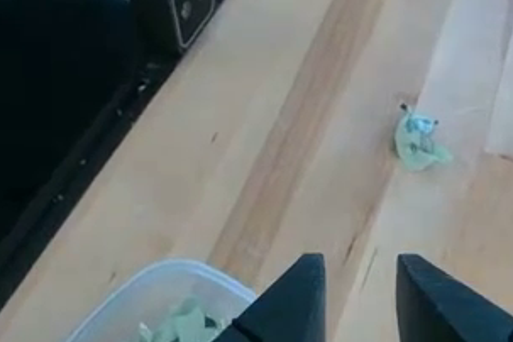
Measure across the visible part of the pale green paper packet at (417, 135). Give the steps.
True size ≈ 2.4 cm
Opposite edges: (395, 144), (433, 130)
Size in pixels = √((433 - 395)² + (144 - 130)²) = 40 px
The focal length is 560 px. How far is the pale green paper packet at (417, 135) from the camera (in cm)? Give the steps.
Depth = focal length × true size / size in pixels = 560 × 2.4 / 40 = 33.6 cm
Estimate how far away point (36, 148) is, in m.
0.463
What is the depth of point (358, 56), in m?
0.352
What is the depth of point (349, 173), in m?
0.305
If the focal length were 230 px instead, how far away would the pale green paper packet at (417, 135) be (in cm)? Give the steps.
Depth = focal length × true size / size in pixels = 230 × 2.4 / 40 = 13.8 cm
